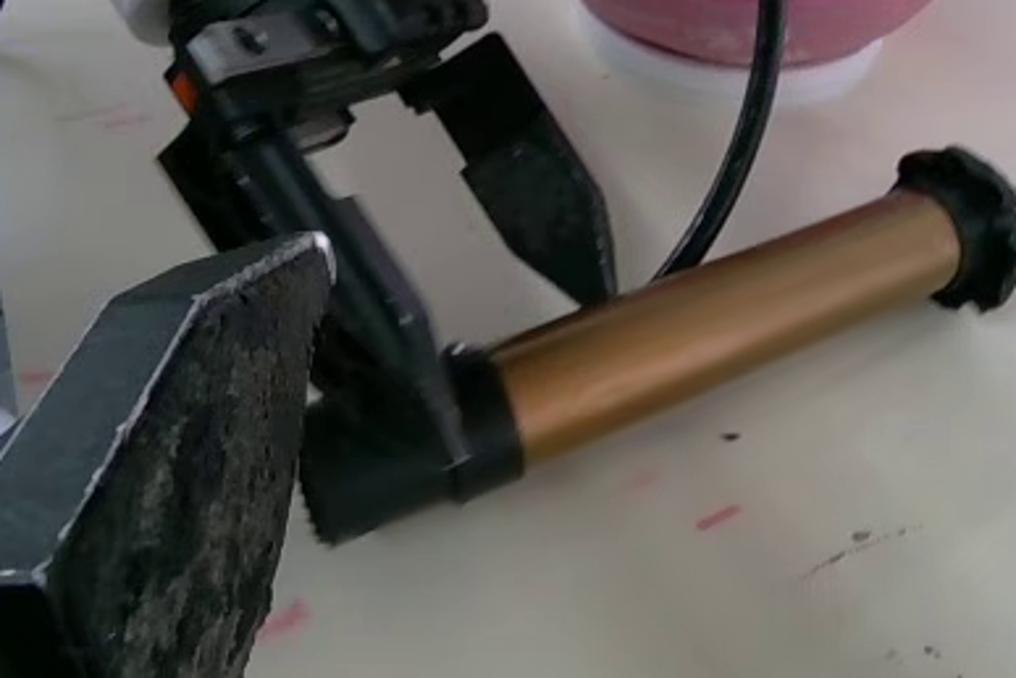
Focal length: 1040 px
Which of the small black fitting at (x=983, y=203) or the cylinder at (x=592, y=374) would a right-to-left scan of the image pass over second? Answer: the cylinder
Measured horizontally, which side edge of the photo is a shorter distance from the small black fitting at (x=983, y=203): left or right? Answer: right
